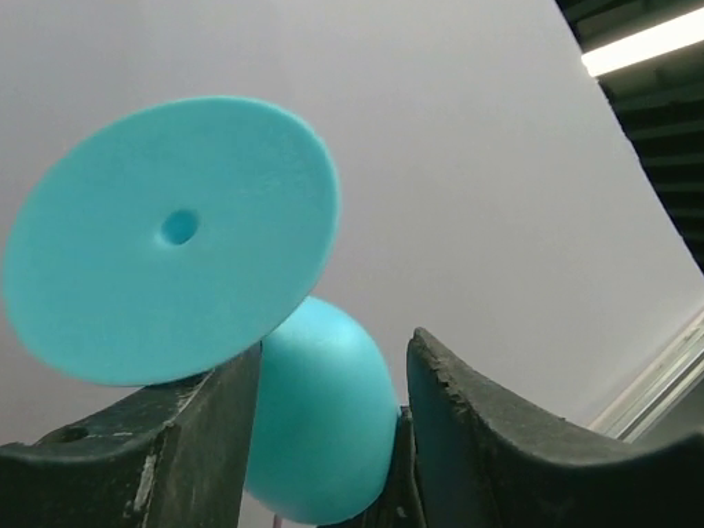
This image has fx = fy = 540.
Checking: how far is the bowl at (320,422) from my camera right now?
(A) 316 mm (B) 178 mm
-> B
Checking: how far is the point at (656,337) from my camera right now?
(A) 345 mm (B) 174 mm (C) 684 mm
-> C
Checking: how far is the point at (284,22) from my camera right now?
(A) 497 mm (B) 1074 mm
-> A
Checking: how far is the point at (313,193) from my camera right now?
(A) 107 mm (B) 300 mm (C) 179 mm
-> A
